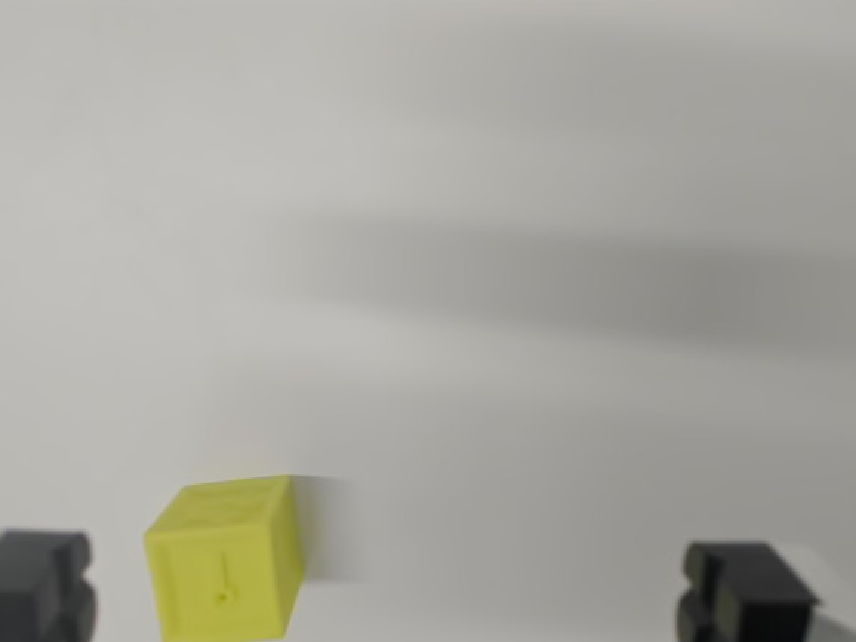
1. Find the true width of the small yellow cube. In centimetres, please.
6.8
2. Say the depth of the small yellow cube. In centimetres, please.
32.1
